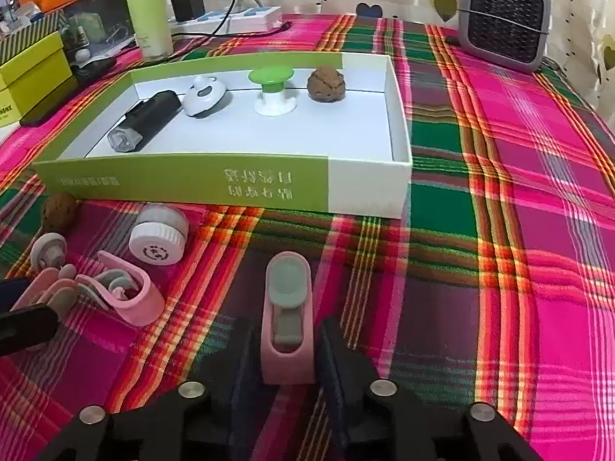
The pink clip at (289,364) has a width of 18 millimetres.
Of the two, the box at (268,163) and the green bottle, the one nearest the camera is the box.
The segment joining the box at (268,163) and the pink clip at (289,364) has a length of 88 millimetres.
